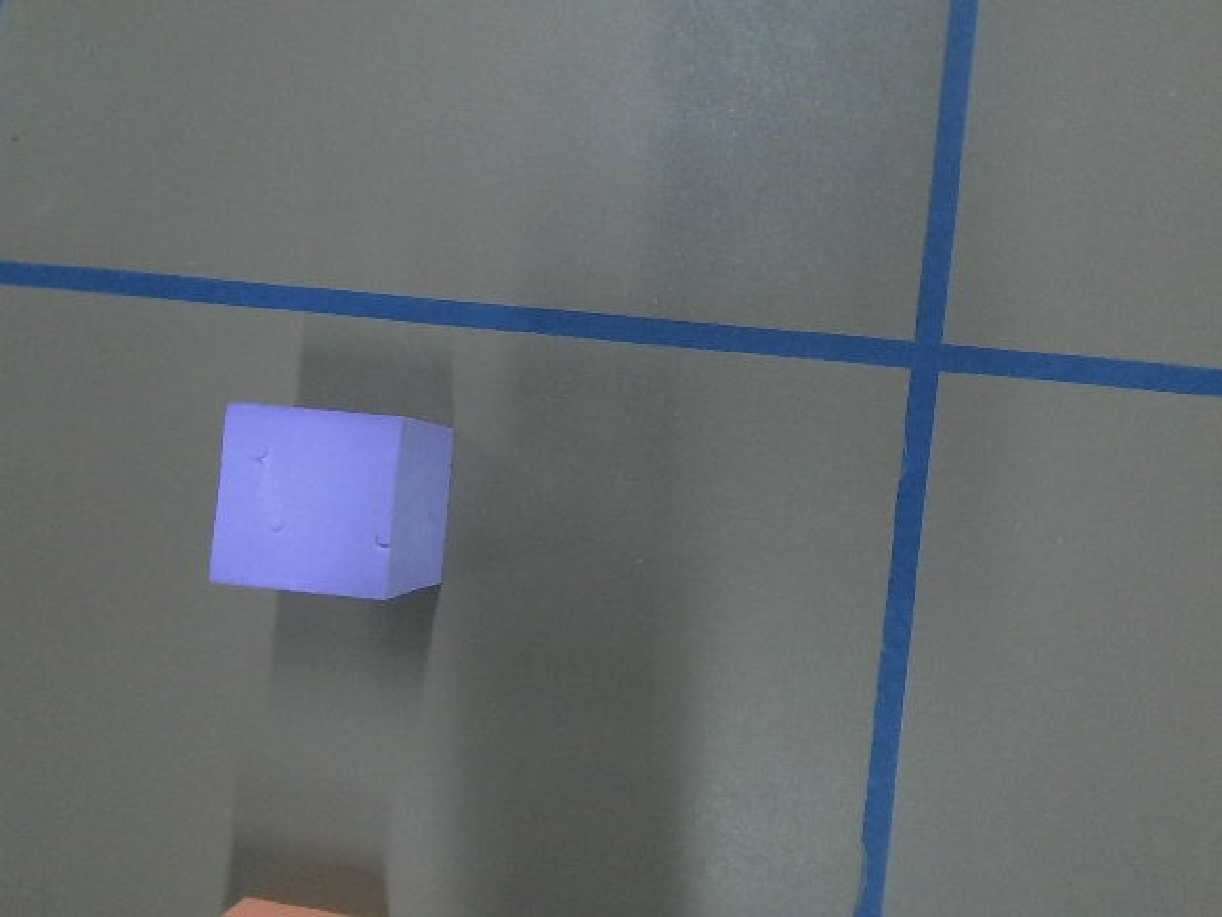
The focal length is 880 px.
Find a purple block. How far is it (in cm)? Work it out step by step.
Location: (333, 497)
Opposite edges: (219, 492), (445, 513)
Span in the image = √((445 - 219)² + (513 - 492)²) = 227 px
Real span ≈ 7.9 cm
Depth = focal length × real span / span in the image = 880 × 7.9 / 227 = 30.6 cm
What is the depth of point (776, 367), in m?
0.33
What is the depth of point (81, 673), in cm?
36.0
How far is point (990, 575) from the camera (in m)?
0.32
